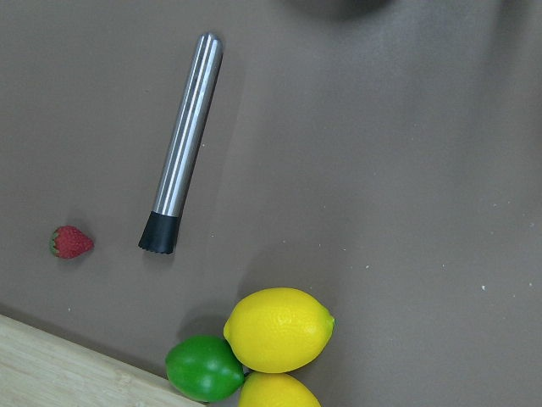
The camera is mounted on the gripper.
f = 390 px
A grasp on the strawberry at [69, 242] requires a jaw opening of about 3 cm.
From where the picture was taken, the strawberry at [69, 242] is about 37 cm away.
